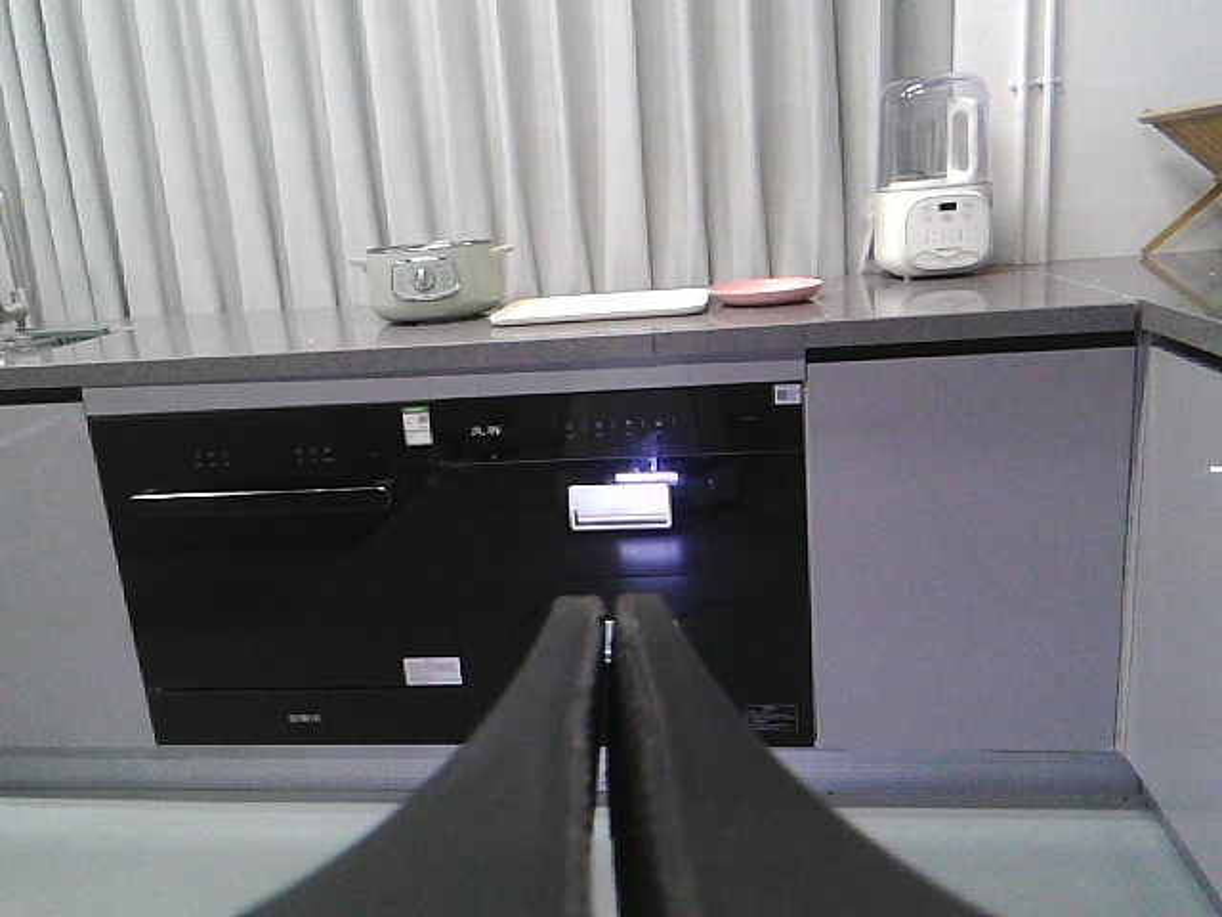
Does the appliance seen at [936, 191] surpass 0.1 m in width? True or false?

true

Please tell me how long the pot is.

0.24 m

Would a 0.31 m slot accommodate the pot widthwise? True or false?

true

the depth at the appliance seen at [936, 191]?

1.74 m

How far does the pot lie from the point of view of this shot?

1.68 m

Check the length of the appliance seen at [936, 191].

0.36 m

